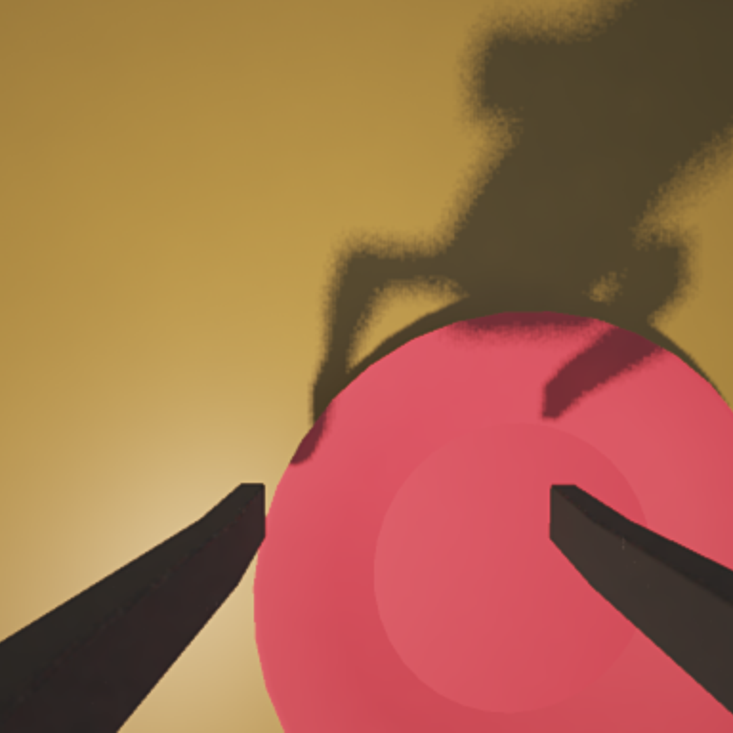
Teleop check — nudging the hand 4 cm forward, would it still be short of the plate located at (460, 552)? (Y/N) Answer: Y.
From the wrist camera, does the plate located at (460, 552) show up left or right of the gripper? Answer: right
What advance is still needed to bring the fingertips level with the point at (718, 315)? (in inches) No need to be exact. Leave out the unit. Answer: 3
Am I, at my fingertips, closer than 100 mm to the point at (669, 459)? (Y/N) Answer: N.
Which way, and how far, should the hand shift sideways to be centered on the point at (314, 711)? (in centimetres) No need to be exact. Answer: left: 4
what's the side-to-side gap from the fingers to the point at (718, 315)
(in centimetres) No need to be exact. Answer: right: 16
